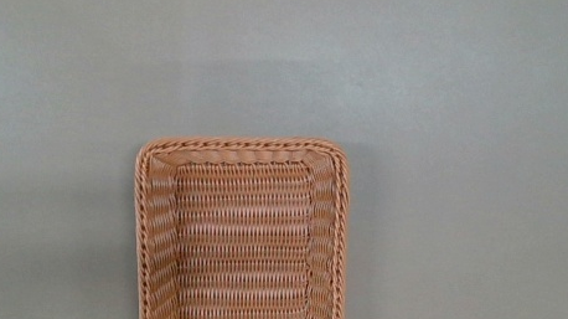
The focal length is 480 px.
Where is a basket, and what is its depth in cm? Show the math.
Pixel: (243, 216)
Endpoints: (139, 276), (344, 276)
Apparent size = 344 − 139 = 205 px
Actual size ≈ 24.1 cm
Depth = focal length × actual size ÷ apparent size = 480 × 24.1 ÷ 205 = 56.4 cm
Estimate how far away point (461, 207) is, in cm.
62.5
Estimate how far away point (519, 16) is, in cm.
59.3
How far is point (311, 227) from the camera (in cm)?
61.6
